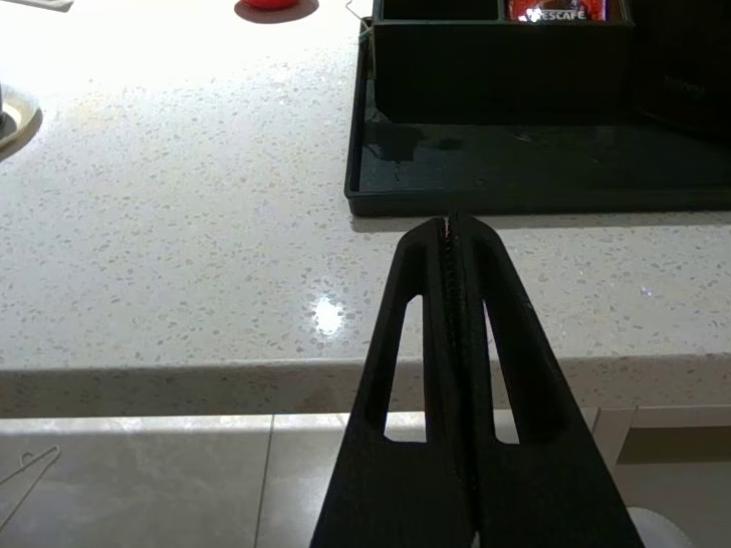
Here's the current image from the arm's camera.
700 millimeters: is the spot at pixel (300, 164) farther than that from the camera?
no
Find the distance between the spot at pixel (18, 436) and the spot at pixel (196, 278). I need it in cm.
115.6 centimeters
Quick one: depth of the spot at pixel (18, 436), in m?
1.273 meters
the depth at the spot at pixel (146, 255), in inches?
13.2 inches
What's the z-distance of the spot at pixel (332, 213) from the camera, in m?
0.354 meters
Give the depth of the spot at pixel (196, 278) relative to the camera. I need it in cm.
32.2 centimeters
